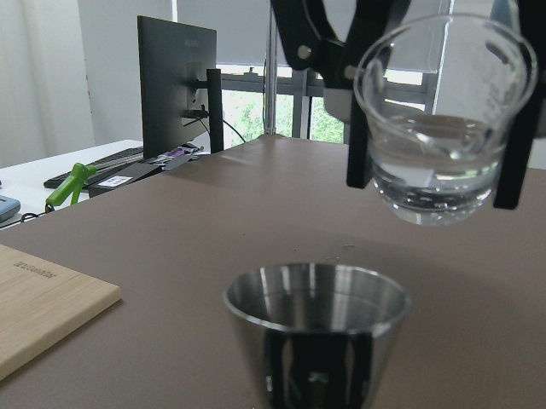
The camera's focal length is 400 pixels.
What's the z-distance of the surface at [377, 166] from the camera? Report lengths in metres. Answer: The camera is 0.134 metres from the surface at [377, 166].
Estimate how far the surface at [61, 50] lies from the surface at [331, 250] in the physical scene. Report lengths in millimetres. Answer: Around 2191 millimetres.
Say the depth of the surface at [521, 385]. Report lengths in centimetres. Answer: 36.5 centimetres, roughly.
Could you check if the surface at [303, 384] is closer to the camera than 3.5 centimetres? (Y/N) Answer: N
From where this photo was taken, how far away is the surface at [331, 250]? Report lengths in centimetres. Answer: Around 61.0 centimetres.
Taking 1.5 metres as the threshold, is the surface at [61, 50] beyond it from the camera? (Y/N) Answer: Y
